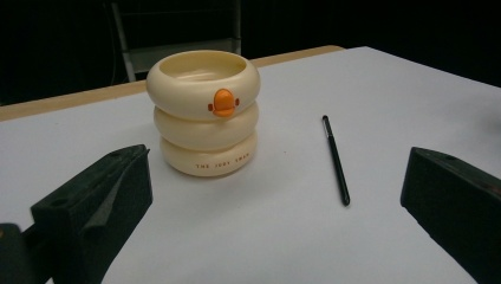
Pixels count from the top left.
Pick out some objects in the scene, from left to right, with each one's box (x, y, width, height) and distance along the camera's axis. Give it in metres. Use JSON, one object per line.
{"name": "cream ribbed cup", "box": [147, 51, 113, 125], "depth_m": 0.207}
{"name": "black stylus pen", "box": [323, 115, 27, 91], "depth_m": 0.237}

